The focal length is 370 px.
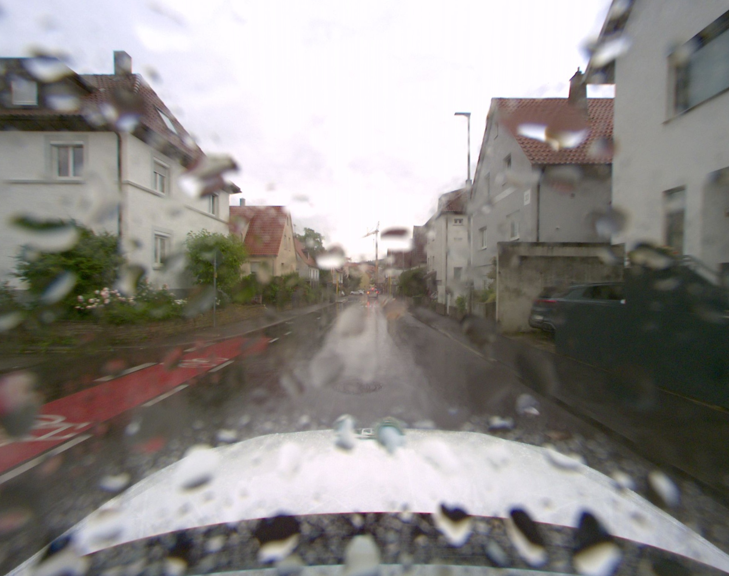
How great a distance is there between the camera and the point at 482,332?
11800 mm

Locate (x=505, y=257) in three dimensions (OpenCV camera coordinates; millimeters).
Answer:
(4430, -947, 11537)

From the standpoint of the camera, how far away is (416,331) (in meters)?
31.5

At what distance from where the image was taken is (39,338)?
9748 mm

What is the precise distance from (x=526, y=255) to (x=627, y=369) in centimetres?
559

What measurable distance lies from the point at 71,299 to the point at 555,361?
1261 centimetres

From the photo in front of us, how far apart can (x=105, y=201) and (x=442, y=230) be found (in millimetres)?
24678

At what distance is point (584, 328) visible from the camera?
6.84m

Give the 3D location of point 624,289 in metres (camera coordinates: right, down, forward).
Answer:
(4.81, 0.04, 6.77)

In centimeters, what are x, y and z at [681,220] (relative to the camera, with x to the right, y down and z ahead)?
(621, -132, 717)

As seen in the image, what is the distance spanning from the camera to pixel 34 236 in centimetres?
1283

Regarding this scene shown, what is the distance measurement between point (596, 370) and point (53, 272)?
13160mm

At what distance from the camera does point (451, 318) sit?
17.3 meters

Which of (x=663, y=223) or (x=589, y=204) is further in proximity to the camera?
(x=589, y=204)

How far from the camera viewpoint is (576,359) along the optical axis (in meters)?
7.10

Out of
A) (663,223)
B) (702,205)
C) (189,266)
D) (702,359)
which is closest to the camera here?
(702,359)

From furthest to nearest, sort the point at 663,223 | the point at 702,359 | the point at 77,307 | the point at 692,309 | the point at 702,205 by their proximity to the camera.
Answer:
the point at 77,307
the point at 663,223
the point at 702,205
the point at 692,309
the point at 702,359

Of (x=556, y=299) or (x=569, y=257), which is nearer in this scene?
(x=556, y=299)

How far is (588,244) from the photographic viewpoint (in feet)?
37.4

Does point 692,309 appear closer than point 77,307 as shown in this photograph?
Yes

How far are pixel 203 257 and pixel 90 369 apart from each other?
6.54 metres

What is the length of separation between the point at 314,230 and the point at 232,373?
158 feet

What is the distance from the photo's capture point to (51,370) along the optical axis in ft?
31.8
